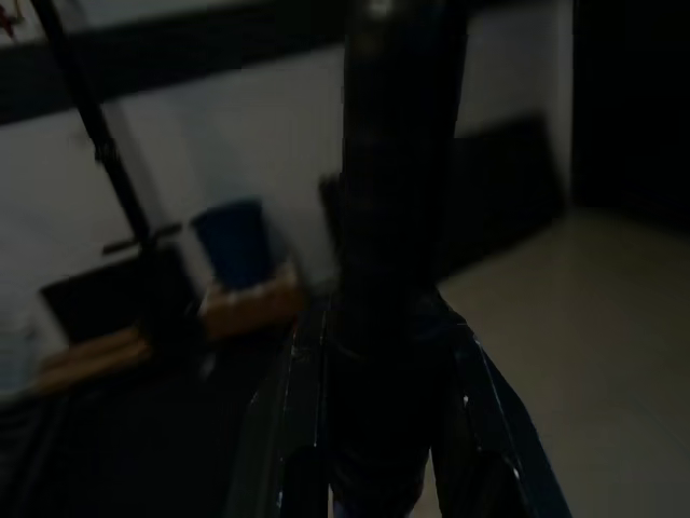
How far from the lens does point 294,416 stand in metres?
0.064

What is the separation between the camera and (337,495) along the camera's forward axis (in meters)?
0.093

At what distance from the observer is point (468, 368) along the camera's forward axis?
7.3cm

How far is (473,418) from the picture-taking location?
66mm

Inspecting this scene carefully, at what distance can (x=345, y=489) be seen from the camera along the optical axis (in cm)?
8.9

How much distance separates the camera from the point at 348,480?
0.087 meters
